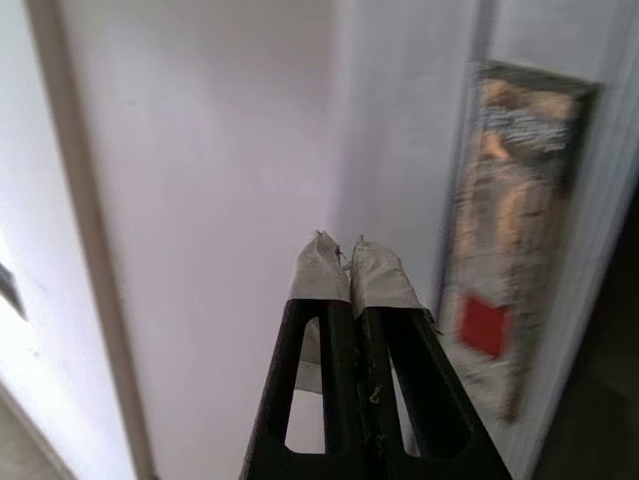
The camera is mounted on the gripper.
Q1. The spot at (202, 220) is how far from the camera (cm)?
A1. 66 centimetres

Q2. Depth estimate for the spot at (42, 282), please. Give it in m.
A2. 1.06 metres

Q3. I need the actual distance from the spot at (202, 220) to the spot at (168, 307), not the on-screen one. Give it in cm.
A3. 20 centimetres

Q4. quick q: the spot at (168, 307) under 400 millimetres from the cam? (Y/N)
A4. N

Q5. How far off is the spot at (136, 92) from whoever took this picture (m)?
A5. 0.66 metres

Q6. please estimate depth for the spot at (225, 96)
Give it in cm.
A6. 56 centimetres

